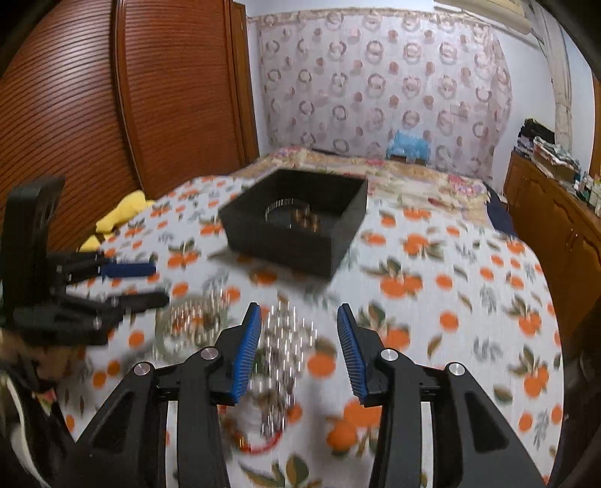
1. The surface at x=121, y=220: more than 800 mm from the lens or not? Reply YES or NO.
NO
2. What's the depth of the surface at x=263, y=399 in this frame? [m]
0.137 m
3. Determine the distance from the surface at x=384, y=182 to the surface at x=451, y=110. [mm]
1183 mm
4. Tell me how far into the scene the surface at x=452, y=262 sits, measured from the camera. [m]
0.220 m
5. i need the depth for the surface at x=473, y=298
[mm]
180 mm
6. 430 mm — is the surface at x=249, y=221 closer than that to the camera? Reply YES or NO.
YES
